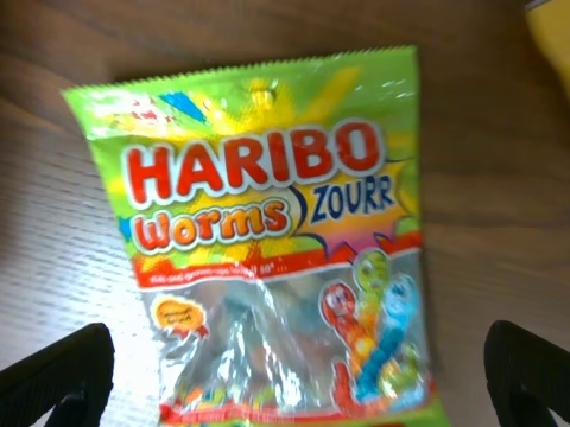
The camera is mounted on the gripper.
What depth does the camera see the point at (283, 171) at, in millimeters?
Answer: ~157 mm
So which is further, the point at (431, 312) or the point at (378, 308)?
Answer: The point at (431, 312)
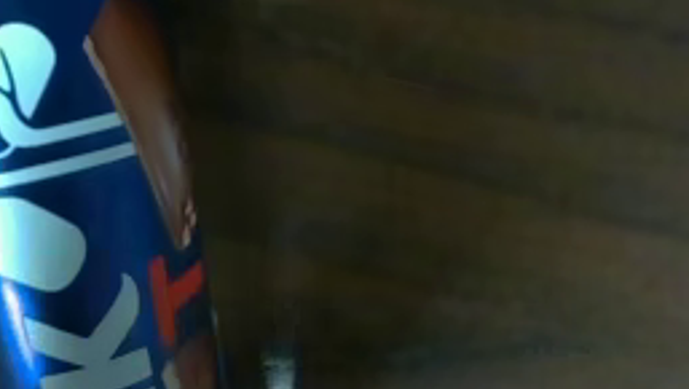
What depth does the camera see the point at (548, 68) at, in millimeters?
Answer: ~90 mm
So which is further, the point at (95, 342) or the point at (427, 269)?
Answer: The point at (427, 269)
